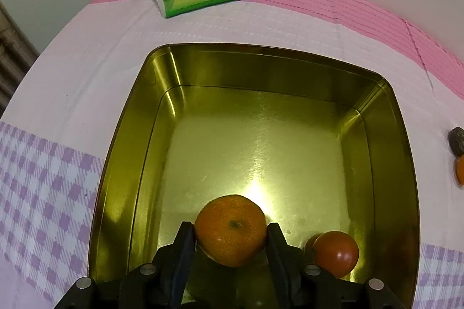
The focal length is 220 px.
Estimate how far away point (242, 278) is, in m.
0.127
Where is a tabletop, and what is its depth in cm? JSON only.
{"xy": [50, 179], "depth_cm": 14.8}
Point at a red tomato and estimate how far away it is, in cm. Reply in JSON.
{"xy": [335, 252], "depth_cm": 10.8}
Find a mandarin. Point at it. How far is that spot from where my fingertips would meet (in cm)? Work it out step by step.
Where the fingertips would meet: at (228, 228), depth ~ 13.1 cm
Mandarin: at (230, 235), depth ~ 10.5 cm
Forward = object depth - fingertip depth = 10.5 - 13.1 = -2.6 cm
Right of the fingertips ~ 0.1 cm
Down from the fingertips ~ -0.3 cm
Straight-line distance = sqrt(forward**2 + right**2 + down**2) = sqrt((-2.6)**2 + 0.1**2 + (-0.3)**2) = 2.6 cm
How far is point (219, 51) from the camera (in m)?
0.131
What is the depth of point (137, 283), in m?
0.065
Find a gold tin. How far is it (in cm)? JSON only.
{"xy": [128, 143], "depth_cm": 11.9}
